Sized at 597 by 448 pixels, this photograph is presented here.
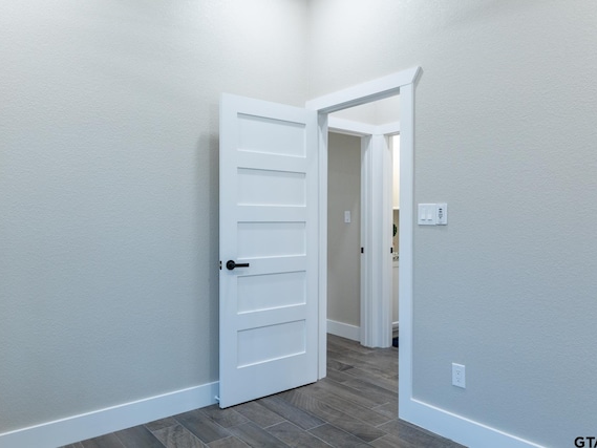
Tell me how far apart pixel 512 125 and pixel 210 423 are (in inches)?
92.4

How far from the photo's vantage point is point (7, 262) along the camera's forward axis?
87.6 inches

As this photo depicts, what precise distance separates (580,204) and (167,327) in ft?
7.69

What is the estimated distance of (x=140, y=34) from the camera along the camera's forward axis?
8.61ft

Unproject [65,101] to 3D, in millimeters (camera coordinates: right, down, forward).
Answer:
(-1262, -665, 2375)

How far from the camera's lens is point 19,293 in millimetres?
2252

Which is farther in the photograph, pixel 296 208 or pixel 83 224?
pixel 296 208

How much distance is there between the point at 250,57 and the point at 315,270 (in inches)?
63.2

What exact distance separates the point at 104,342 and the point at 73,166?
1.01 meters

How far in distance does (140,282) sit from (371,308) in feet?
7.80

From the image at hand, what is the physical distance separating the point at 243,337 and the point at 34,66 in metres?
1.96

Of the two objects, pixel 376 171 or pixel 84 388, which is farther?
pixel 376 171

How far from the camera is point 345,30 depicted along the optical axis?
3106 millimetres

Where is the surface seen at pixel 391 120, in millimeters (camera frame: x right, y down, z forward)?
(875, -974, 4114)

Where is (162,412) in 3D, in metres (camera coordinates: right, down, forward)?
(-0.84, 1.16, 2.70)

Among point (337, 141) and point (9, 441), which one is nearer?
point (9, 441)

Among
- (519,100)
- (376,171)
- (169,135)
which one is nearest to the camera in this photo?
(519,100)

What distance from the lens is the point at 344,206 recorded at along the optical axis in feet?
15.4

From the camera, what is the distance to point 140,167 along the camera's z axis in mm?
2630

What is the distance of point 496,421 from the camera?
223 centimetres

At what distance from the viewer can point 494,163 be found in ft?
7.37

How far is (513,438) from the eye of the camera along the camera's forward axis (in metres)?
2.15

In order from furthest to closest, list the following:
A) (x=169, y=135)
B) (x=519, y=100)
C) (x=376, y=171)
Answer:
1. (x=376, y=171)
2. (x=169, y=135)
3. (x=519, y=100)
